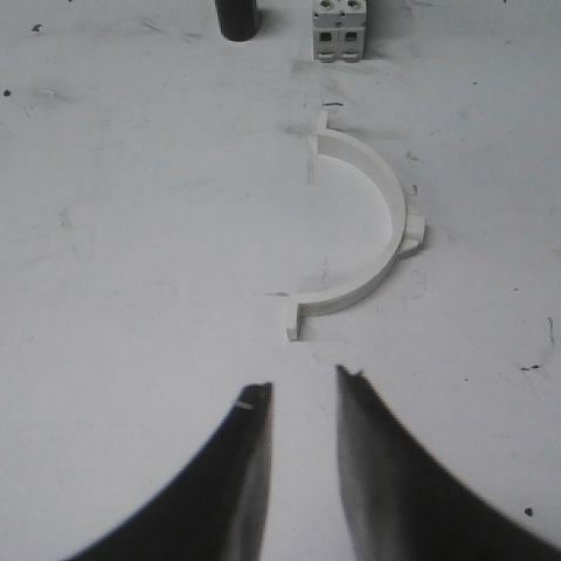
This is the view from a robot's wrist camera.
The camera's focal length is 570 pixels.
1. How far away from the fingertips is the breaker?
(A) 16 centimeters
(B) 7 centimeters
(C) 3 centimeters
(D) 34 centimeters
(D)
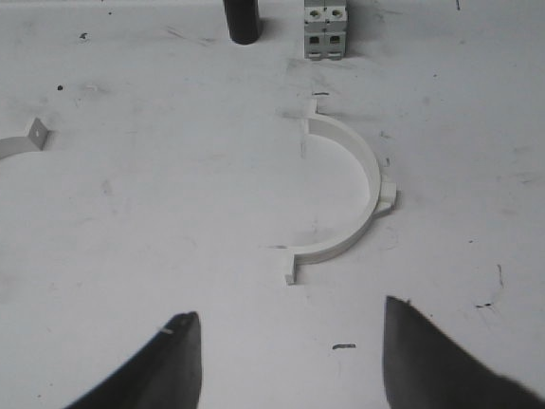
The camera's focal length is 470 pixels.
2. How far away from the fingertips is the breaker?
(A) 34 centimeters
(B) 19 centimeters
(C) 10 centimeters
(A)
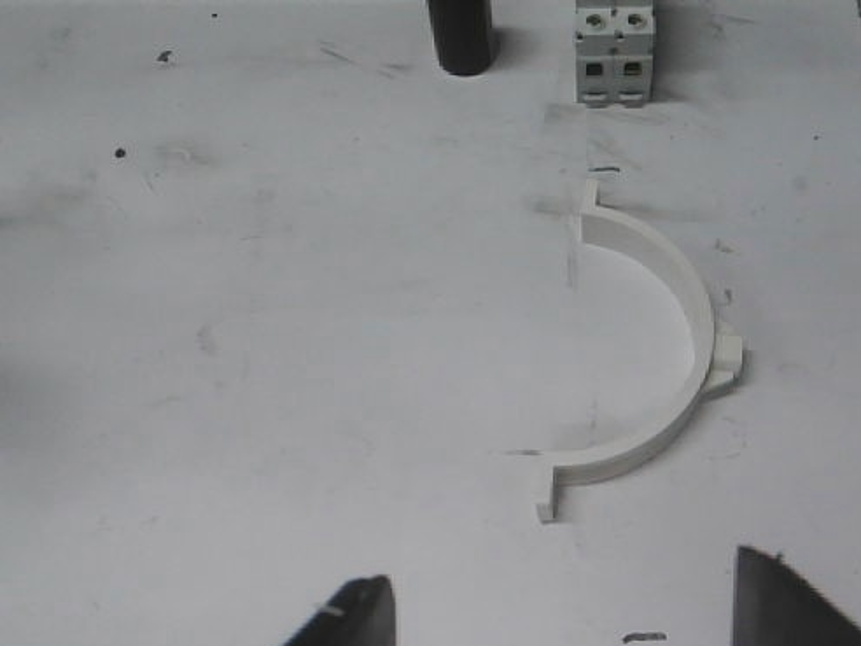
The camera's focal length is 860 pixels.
3. How far away from the fingertips is the breaker?
(A) 123 centimeters
(B) 51 centimeters
(C) 79 centimeters
(D) 33 centimeters
(D)
